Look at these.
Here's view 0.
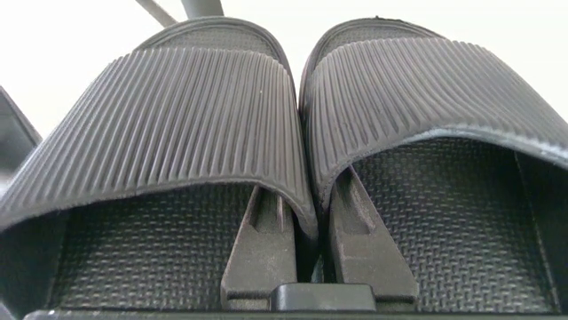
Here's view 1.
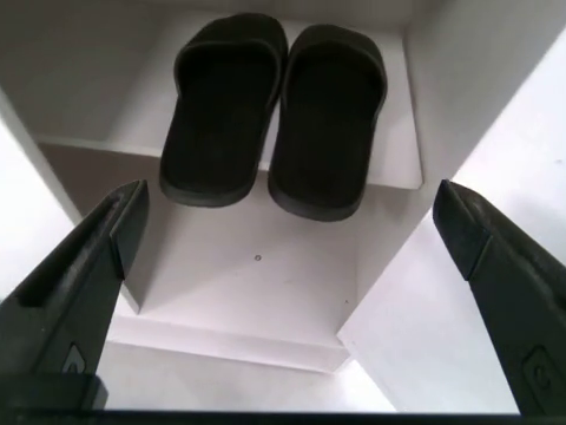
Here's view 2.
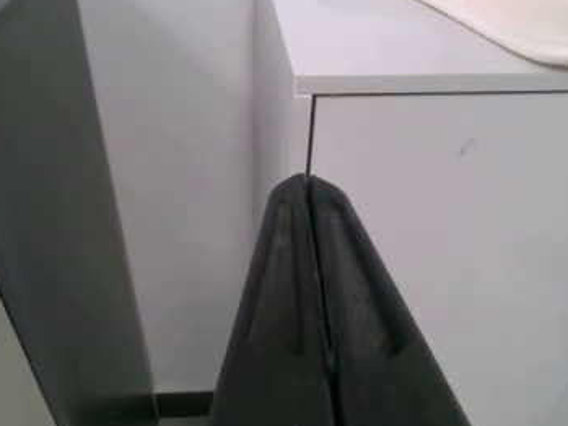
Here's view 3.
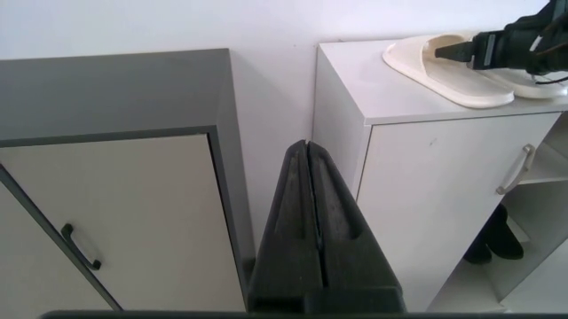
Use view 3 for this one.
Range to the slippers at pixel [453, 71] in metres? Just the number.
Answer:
0.448
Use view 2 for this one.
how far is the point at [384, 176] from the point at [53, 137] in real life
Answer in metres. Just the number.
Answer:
0.283
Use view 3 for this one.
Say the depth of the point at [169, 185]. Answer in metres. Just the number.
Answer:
0.383
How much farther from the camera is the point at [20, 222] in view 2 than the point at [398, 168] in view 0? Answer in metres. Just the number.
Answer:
0.254
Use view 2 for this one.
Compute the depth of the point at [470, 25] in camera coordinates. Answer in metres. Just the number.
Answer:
0.332
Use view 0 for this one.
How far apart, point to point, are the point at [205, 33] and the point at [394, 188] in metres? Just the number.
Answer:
0.105
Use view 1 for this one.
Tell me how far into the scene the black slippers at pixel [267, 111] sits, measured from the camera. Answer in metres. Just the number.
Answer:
0.327
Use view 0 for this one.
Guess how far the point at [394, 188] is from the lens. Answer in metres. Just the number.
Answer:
0.108
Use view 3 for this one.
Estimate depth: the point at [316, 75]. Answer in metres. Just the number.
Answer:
0.615
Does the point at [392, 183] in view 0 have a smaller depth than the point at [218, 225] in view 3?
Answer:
yes
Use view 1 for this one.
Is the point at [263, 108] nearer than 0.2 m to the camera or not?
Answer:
no
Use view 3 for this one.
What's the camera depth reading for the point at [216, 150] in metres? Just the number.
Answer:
0.377
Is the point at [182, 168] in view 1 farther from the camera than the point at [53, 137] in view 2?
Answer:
no
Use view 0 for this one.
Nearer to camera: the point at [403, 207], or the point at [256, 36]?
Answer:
point at [403, 207]
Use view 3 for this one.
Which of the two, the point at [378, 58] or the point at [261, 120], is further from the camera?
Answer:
point at [261, 120]
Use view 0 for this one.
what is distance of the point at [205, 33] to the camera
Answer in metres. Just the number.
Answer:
0.132
